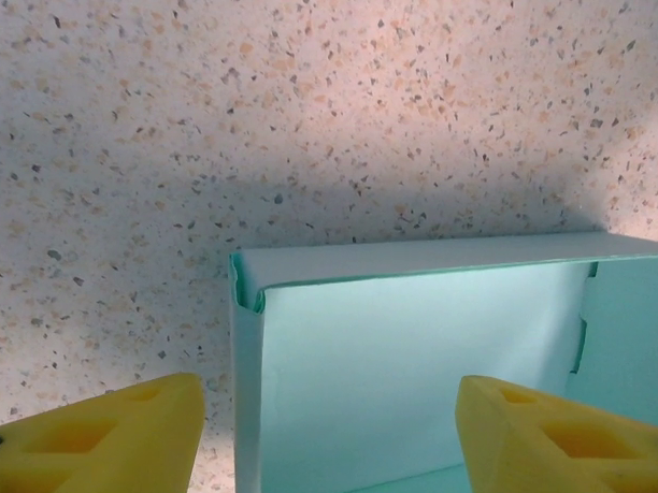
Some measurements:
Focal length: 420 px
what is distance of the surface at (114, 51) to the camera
Somewhere near 12.8 centimeters.

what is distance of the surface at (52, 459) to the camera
Somewhere near 5.8 centimeters.

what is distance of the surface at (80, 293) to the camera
Somewhere near 14.8 centimeters.

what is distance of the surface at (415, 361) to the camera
Somewhere near 16.7 centimeters.

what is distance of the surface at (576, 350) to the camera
Somewhere near 18.2 centimeters.

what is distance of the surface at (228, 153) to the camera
Somewhere near 14.1 centimeters.

